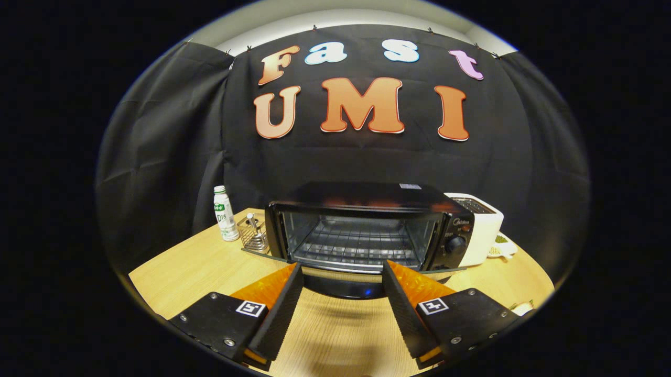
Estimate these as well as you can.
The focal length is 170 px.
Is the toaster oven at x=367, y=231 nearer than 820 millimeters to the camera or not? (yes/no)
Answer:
Yes.
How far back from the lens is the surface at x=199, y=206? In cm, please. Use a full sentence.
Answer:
Along the camera's viewing axis, the surface at x=199, y=206 is 67 centimeters out.
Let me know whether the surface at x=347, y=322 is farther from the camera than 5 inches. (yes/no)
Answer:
Yes.
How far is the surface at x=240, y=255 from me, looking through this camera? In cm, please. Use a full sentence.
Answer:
Looking through the camera, the surface at x=240, y=255 is about 37 centimeters away.
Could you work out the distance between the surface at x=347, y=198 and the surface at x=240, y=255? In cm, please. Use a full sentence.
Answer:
The surface at x=347, y=198 and the surface at x=240, y=255 sit about 34 centimeters from each other.
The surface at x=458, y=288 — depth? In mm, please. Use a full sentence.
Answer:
From the viewpoint of this photo, the surface at x=458, y=288 is 227 millimeters away.
